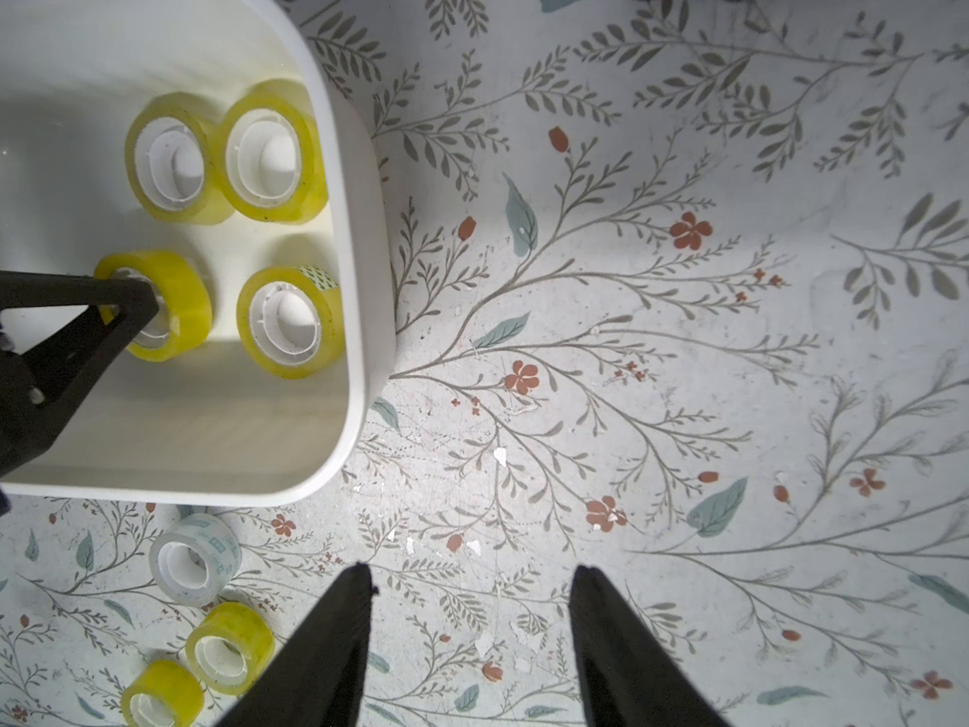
Q: Q: Based on the wrist camera image, which vertical direction must the end effector shift to point directly at the yellow-tinted tape roll located at (232, 640)?
A. up
B. down
A: B
Q: Sideways adjustment for the yellow-tinted tape roll located at (232, 640)?
A. right by 0.15 m
B. left by 0.15 m
A: B
Q: In the approach direction, what's the distance between the fingertips and the yellow roll located at (289, 311)?
A. 0.13 m
B. 0.24 m
C. 0.46 m
A: A
Q: How much should the claw move across and up or down to aim at the yellow roll located at (289, 311)?
A. left by 0.10 m; up by 0.02 m
B. right by 0.10 m; up by 0.02 m
A: A
